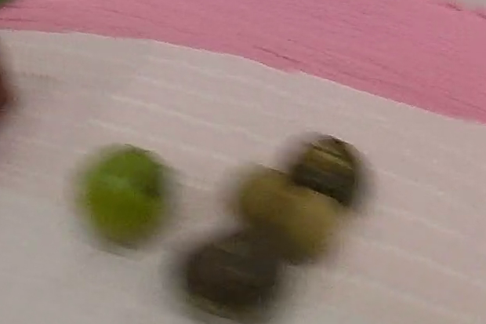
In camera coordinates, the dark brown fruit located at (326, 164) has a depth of 19 cm.
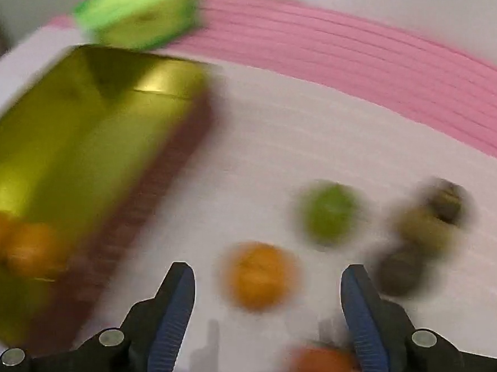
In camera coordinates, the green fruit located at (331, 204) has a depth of 19 cm.
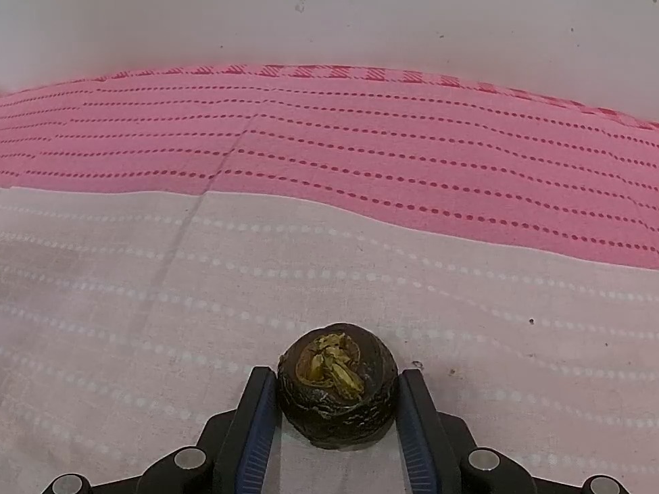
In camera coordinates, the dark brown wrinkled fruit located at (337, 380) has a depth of 11 cm.
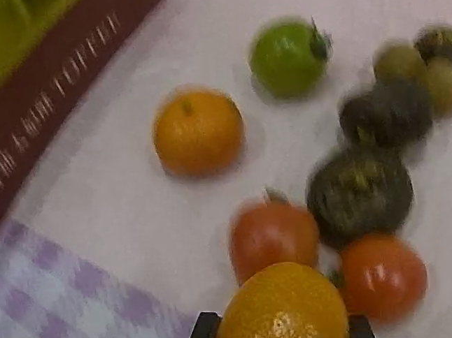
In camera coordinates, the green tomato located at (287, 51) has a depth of 18 cm.
